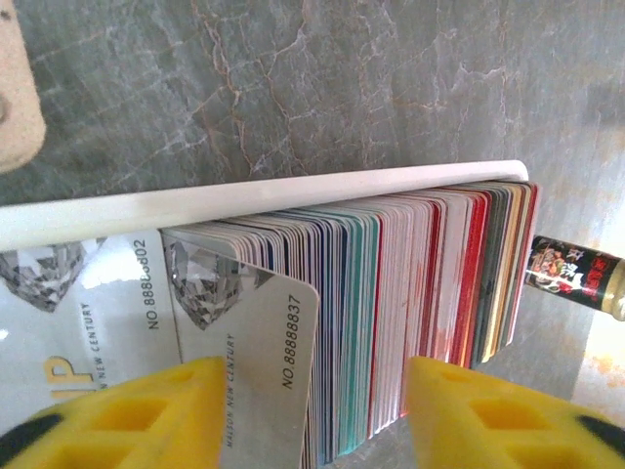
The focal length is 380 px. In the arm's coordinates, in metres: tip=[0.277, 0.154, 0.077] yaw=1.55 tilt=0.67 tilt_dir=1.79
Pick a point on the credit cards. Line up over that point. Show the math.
Credit cards: at (410, 293)
Where the gripper would land: (213, 284)
Offset right in the picture ~ 0.048 m
Offset up in the picture ~ 0.003 m
Picture right, in the arm's axes = (cos(yaw), sin(yaw)) = (cos(1.55), sin(1.55)) = (0.021, 1.000)
Picture up, in the arm's axes = (-sin(yaw), cos(yaw)) = (-1.000, 0.021)
Move = offset right * picture right + offset up * picture up = 0.048 * (0.021, 1.000) + 0.003 * (-1.000, 0.021) = (-0.002, 0.048) m
Target = tip + move = (0.277, 0.154) + (-0.002, 0.048) = (0.275, 0.202) m
Length of the move = sqrt((-0.002)**2 + 0.048**2) = 0.048 m
Already lined up (within 0.02 m)? 0.048 >= 0.02, so no
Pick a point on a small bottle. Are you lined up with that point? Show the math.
Small bottle: at (576, 278)
Where the gripper would land: (213, 284)
Offset right in the picture ~ 0.217 m
Offset up in the picture ~ -0.040 m
Picture right, in the arm's axes = (cos(yaw), sin(yaw)) = (cos(1.55), sin(1.55)) = (0.021, 1.000)
Picture up, in the arm's axes = (-sin(yaw), cos(yaw)) = (-1.000, 0.021)
Move = offset right * picture right + offset up * picture up = 0.217 * (0.021, 1.000) + (-0.040) * (-1.000, 0.021) = (0.045, 0.216) m
Target = tip + move = (0.277, 0.154) + (0.045, 0.216) = (0.322, 0.370) m
Length of the move = sqrt(0.045**2 + 0.216**2) = 0.221 m
Lined up (within 0.02 m)? 0.221 >= 0.02, so no
